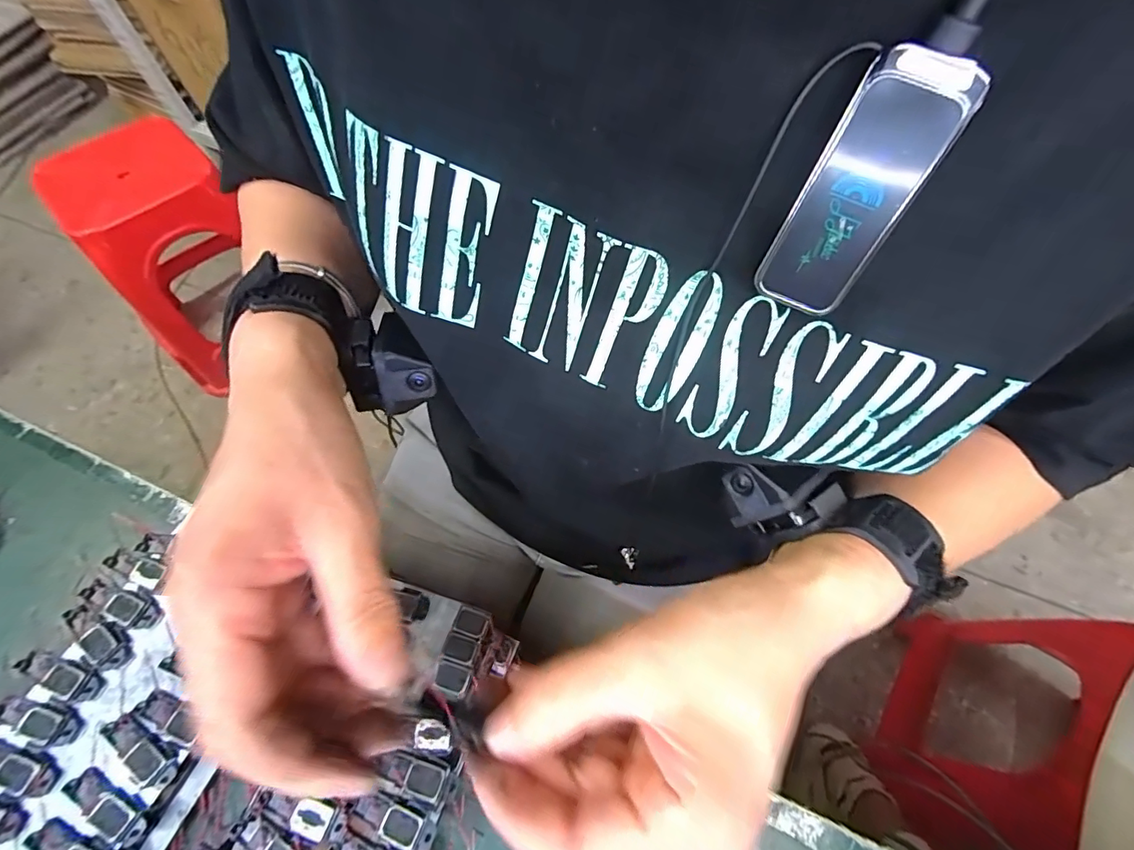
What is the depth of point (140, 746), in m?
0.22
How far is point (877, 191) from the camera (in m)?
0.13
